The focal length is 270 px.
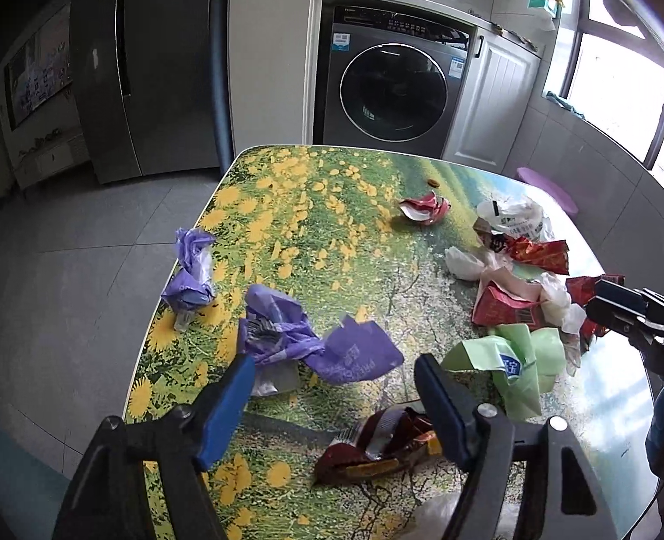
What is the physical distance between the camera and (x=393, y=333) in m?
0.187

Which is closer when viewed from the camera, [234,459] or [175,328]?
[234,459]

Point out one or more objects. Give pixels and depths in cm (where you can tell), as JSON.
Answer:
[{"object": "flower-printed desk", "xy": [295, 218], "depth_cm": 26.7}, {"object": "crumpled purple bag", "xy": [317, 340]}]

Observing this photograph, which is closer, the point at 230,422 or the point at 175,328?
the point at 230,422

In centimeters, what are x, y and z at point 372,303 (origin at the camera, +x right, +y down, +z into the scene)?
(3.1, 2.5, 20.4)

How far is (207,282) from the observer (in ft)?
0.586

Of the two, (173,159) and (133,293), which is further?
(173,159)

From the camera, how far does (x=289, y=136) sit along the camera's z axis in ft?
3.509

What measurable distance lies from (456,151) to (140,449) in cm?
153.3

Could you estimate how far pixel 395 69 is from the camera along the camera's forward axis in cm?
87.8

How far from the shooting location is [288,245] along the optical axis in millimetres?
241

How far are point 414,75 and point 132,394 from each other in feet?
4.236

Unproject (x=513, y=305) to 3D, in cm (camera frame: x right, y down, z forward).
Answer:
(14.2, 2.6, 17.5)

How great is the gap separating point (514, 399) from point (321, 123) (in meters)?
1.255

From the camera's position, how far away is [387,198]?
0.997ft

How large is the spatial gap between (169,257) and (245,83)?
0.754m

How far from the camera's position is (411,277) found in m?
0.224

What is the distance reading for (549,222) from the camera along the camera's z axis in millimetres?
243
